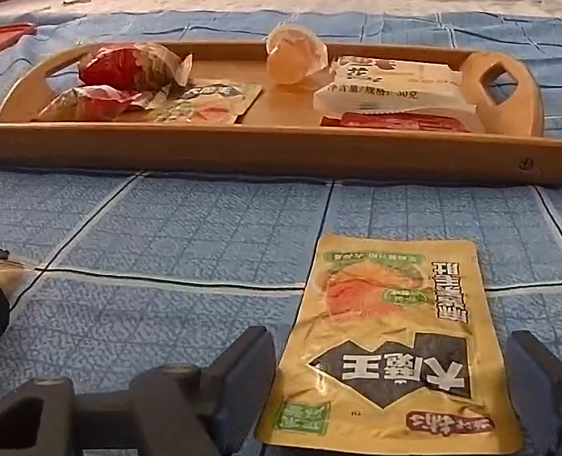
Query: Ranking the surface at [55, 175] and the surface at [108, 232] by distance from the camera, which comes out farther?
Result: The surface at [55, 175] lies farther out.
Query: Give me the difference in range between the surface at [195, 283] and the surface at [139, 350], the first being farther. (in cm)
Result: About 3.4 cm further away.
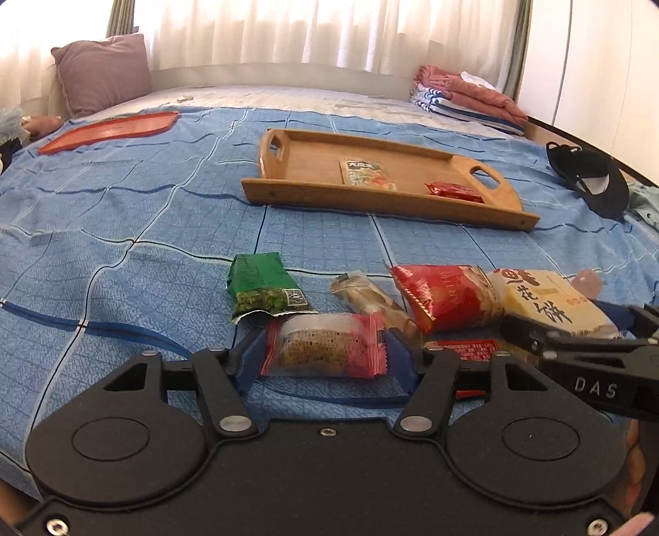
Query: Ranking the surface at [354, 61] and the surface at [583, 242] by distance from the camera, which comes out farther?
Result: The surface at [354, 61] lies farther out.
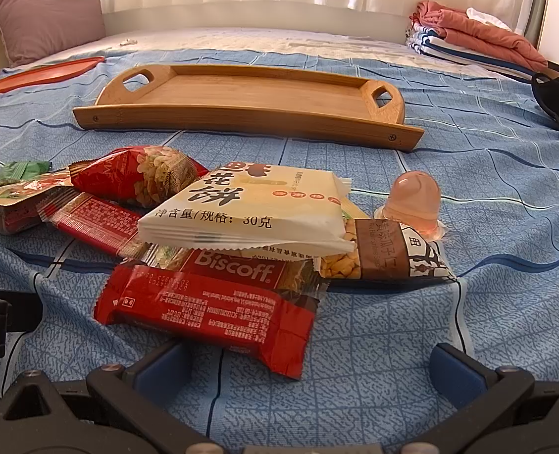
Query: Ranking the surface at [381, 134] and the surface at [428, 2] by distance from the camera, which comes out farther?
Result: The surface at [428, 2] lies farther out.
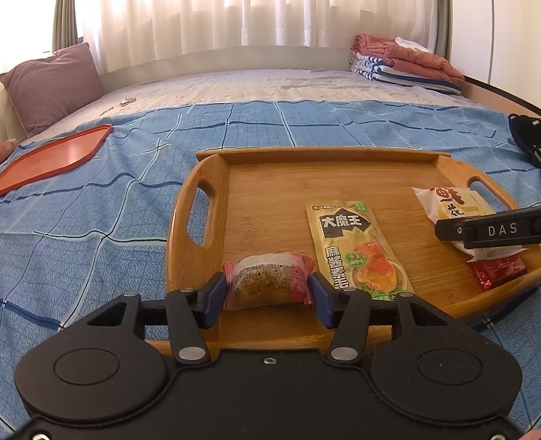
Query: Ranking the surface at [293, 17] and the surface at [346, 189] by distance from the camera, which comes out farther?
Result: The surface at [293, 17] lies farther out.
